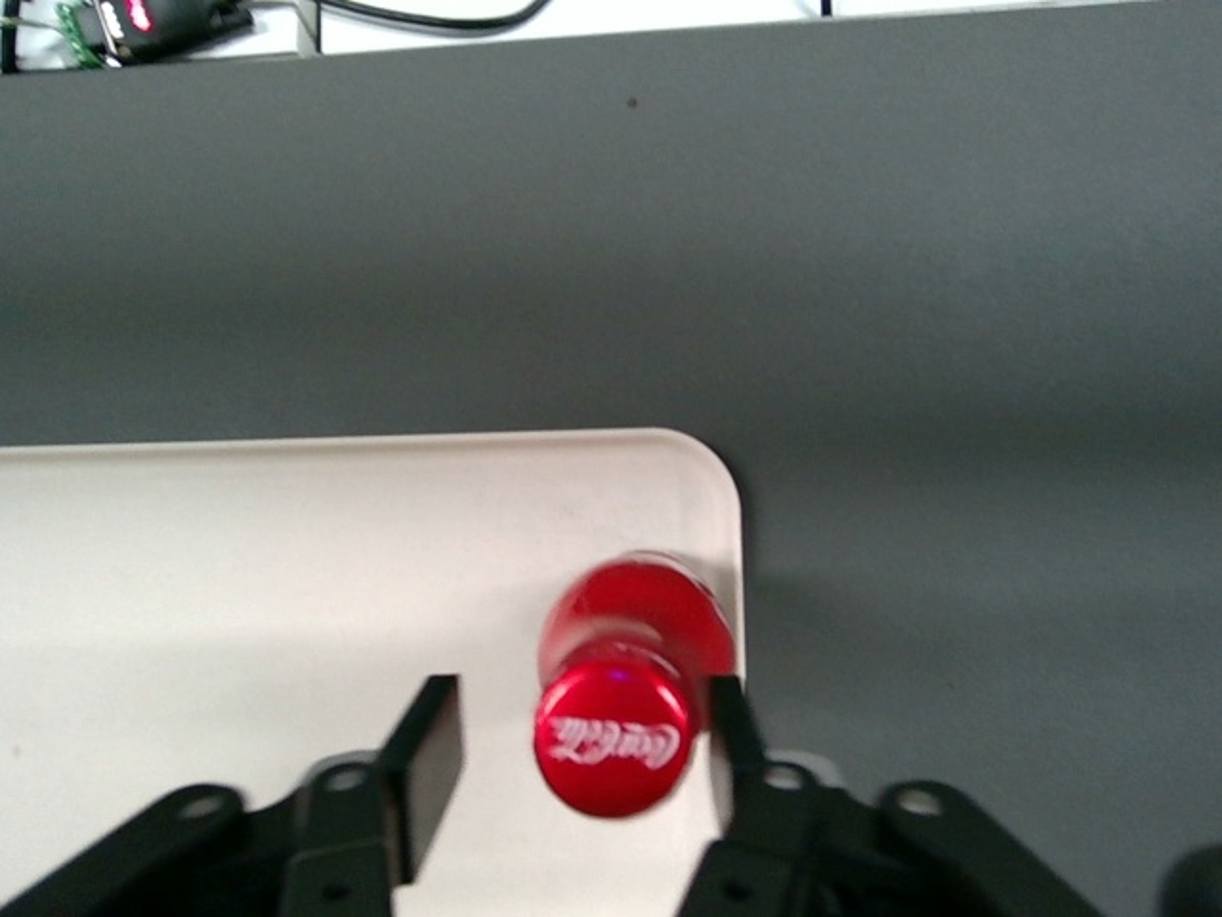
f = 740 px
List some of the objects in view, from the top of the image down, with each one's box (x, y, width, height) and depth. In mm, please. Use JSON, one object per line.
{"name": "white tray", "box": [0, 430, 743, 487], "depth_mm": 301}
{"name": "red Coca-Cola bottle", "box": [535, 552, 200, 266], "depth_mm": 141}

